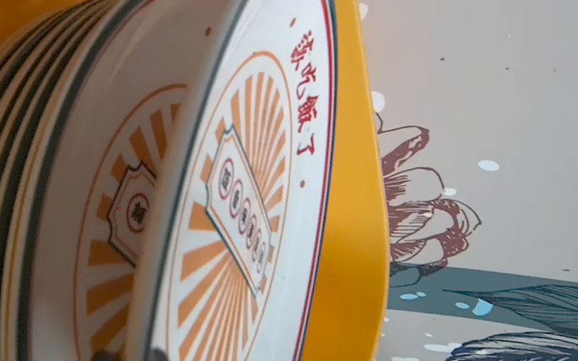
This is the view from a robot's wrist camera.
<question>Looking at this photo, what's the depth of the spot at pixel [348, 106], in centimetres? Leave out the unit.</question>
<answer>29.3</answer>
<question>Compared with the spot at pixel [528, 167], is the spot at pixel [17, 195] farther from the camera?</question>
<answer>no</answer>
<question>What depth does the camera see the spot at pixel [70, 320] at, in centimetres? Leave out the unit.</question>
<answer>10.7</answer>
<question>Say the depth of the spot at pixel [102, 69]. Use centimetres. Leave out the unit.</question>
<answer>11.2</answer>
